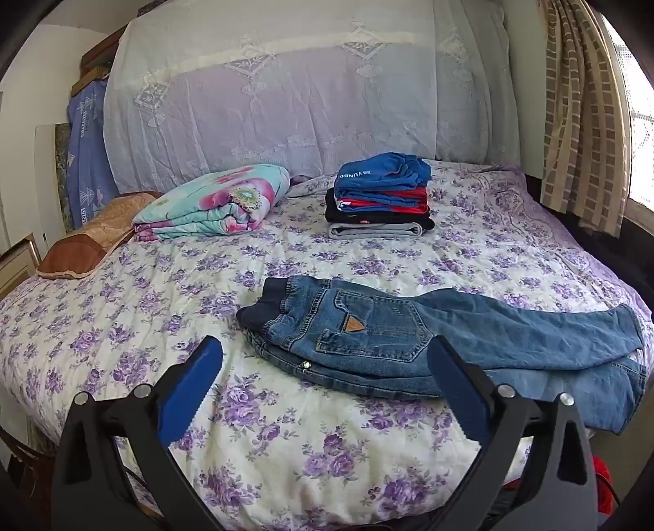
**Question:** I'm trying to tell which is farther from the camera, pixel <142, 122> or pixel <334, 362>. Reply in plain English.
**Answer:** Comparing how far pixel <142, 122> and pixel <334, 362> are from the camera, the farther is pixel <142, 122>.

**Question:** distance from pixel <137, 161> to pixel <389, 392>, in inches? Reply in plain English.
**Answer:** Pixel <137, 161> and pixel <389, 392> are 49.6 inches apart.

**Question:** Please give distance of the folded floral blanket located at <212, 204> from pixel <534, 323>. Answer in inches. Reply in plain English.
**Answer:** The segment joining the folded floral blanket located at <212, 204> and pixel <534, 323> has a length of 28.4 inches.

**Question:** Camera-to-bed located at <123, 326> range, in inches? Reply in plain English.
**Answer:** Along the camera's viewing axis, the bed located at <123, 326> is 11.4 inches out.

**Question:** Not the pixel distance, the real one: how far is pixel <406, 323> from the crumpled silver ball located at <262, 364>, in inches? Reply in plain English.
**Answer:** I don't see any crumpled silver ball in this image.

